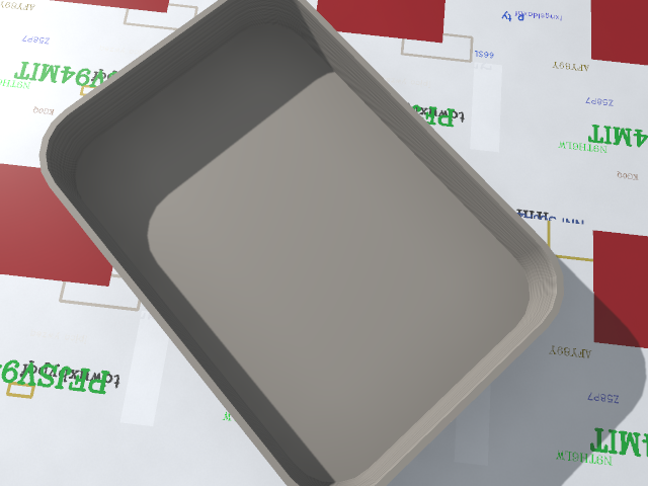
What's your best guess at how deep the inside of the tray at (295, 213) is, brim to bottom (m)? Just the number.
0.030

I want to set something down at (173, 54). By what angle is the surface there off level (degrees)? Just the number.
90

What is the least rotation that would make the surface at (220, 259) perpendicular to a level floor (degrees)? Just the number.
90

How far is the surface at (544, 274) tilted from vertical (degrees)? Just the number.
0

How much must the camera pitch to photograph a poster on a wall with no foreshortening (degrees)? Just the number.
77

